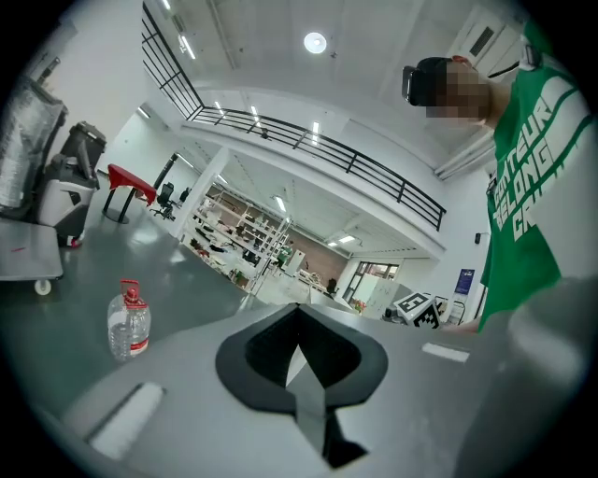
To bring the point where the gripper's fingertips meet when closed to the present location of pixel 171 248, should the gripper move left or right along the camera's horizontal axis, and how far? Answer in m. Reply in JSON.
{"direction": "left", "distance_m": 2.366}

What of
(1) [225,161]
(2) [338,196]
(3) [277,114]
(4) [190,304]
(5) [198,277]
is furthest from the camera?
(3) [277,114]

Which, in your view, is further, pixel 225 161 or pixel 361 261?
pixel 361 261

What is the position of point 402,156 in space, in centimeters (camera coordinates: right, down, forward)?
(281.9, -217.7, 302.3)

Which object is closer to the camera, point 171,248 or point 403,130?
point 171,248

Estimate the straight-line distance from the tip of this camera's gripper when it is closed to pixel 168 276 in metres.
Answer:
2.159

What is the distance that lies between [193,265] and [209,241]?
2.326 ft

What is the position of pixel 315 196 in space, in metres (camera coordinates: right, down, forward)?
(0.476, -1.091, 3.736)

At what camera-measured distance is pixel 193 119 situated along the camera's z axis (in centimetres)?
332.5

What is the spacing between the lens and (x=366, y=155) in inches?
119.29

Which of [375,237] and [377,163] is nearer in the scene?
[377,163]

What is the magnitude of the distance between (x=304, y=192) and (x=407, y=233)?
2.753 meters

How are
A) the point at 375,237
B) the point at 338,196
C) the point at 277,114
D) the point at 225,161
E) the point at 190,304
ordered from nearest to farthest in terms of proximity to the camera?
the point at 190,304, the point at 338,196, the point at 225,161, the point at 375,237, the point at 277,114

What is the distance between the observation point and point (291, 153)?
2.562 m

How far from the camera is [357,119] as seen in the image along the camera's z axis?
121.32 inches

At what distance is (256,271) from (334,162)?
9.013ft

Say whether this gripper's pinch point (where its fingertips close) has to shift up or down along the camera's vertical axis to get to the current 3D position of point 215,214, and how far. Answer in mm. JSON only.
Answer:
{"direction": "up", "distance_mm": 560}

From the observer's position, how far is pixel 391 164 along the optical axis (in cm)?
299.5

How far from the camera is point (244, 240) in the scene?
9.478 feet

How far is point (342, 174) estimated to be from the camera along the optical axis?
2.483 m

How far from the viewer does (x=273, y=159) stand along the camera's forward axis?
105.12 inches

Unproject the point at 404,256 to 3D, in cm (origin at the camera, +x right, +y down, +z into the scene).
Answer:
(312.3, 57.2, 359.2)

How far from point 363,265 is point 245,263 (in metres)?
5.938

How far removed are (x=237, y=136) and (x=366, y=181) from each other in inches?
120.22

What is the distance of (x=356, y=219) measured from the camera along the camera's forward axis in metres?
3.568

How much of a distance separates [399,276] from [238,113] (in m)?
6.576

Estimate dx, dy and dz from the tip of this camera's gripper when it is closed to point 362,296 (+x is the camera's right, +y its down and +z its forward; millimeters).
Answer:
(2682, 2445, 5288)
